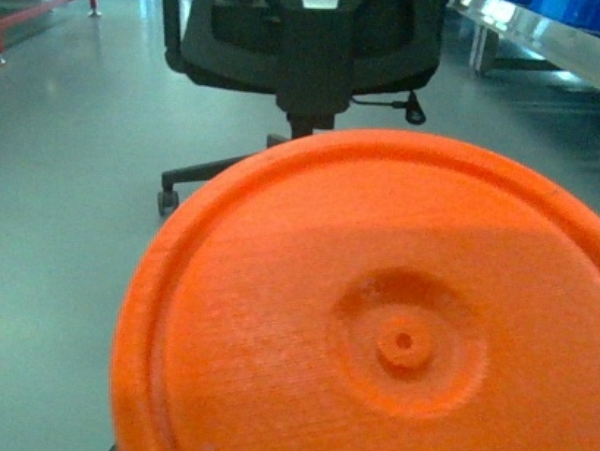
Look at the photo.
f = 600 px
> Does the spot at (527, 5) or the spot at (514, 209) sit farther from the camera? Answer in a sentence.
In this photo, of the spot at (527, 5) and the spot at (514, 209), the more distant one is the spot at (527, 5).
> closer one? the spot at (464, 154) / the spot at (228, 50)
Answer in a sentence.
Of the spot at (228, 50) and the spot at (464, 154), the one nearer the lens is the spot at (464, 154).
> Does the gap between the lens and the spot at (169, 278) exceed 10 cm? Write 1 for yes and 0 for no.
0
